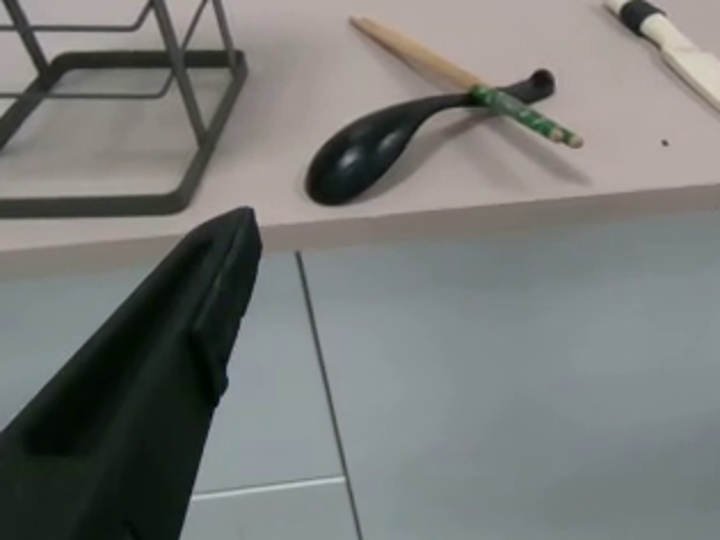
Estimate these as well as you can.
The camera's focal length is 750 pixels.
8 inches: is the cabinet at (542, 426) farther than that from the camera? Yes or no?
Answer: yes
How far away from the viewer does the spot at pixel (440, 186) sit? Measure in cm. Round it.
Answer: Depth: 37 centimeters.
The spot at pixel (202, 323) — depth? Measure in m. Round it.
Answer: 0.11 meters or so.
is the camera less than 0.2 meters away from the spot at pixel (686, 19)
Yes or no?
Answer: no
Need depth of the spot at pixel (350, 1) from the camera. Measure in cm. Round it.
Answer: It's roughly 56 centimeters from the lens.
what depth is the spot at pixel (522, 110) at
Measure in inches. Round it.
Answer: 14 inches from the camera.
